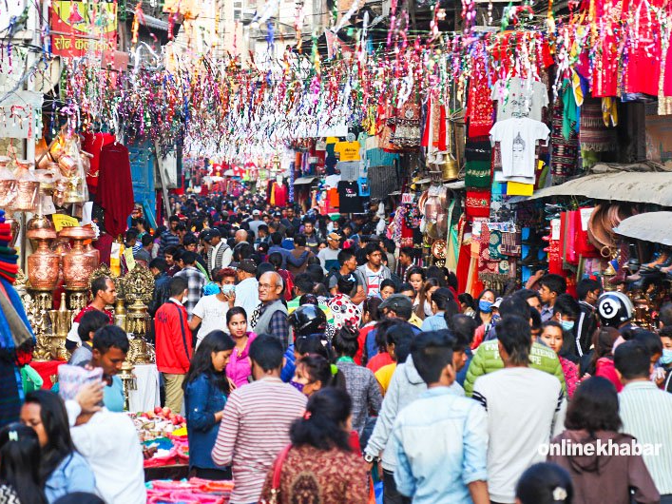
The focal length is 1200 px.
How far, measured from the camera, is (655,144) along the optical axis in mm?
14548

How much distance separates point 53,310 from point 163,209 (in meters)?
24.4

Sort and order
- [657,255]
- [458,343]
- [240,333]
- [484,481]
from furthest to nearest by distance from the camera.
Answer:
[657,255] → [240,333] → [458,343] → [484,481]

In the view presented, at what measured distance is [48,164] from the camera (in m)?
14.6

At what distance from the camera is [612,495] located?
543 cm

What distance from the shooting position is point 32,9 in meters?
14.5

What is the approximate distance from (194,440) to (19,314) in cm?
150

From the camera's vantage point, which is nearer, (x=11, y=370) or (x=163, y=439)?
(x=11, y=370)

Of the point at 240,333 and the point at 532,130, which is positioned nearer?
the point at 240,333

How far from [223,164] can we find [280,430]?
67.9 meters

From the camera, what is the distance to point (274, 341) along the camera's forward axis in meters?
6.40

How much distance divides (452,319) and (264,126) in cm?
1607

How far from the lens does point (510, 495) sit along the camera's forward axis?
5.82m

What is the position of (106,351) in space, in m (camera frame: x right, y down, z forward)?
(-1.28, 0.55, 6.71)

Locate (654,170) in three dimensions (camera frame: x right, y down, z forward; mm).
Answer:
(3779, -965, 14306)

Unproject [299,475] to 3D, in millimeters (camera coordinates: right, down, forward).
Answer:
(-149, 922, 4956)

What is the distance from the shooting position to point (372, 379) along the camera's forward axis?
7212mm

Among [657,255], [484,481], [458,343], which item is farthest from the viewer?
[657,255]

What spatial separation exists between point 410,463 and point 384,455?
1.20m

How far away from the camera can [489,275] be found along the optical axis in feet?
56.5

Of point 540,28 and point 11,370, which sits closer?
point 11,370

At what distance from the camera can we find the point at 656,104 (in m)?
14.3

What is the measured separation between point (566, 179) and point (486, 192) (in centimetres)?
181
